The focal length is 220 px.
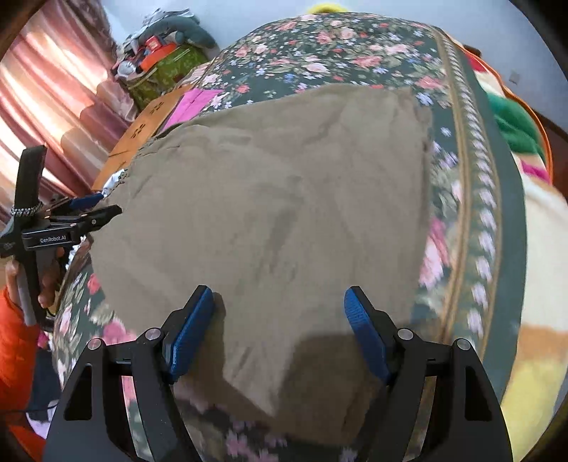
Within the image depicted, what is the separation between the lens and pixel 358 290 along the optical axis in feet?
0.342

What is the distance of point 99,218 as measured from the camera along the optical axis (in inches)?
6.71

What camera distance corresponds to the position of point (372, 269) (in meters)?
0.125

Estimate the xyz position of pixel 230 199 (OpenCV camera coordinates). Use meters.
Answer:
(-0.034, -0.026, 0.153)

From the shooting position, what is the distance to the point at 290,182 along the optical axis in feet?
0.552

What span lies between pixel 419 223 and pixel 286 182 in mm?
105

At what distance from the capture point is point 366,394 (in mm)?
87

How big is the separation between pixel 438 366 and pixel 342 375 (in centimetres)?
5.3

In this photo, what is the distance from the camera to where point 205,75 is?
1.706 ft

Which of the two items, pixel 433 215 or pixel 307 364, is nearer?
pixel 307 364

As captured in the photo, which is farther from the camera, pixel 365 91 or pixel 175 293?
pixel 365 91

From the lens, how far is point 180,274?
0.123m

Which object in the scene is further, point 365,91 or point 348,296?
point 365,91

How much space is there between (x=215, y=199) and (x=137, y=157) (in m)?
0.192

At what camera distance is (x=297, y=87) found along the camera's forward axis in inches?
10.05

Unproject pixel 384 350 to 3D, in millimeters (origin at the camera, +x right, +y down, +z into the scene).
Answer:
(38, 41, 64)

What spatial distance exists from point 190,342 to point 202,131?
0.225m
